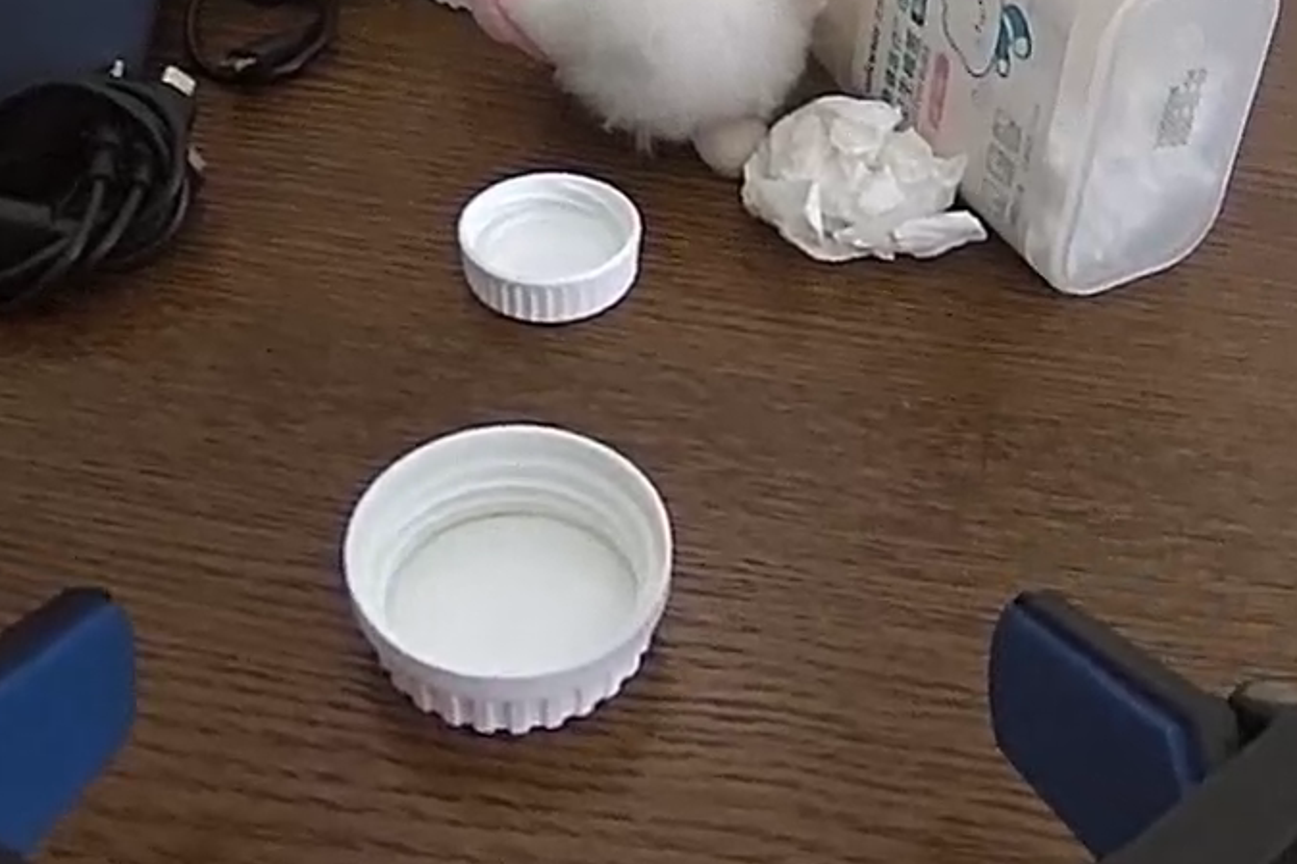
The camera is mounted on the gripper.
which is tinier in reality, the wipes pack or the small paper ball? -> the small paper ball
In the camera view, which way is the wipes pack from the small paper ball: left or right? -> right
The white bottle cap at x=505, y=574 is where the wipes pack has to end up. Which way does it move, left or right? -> left
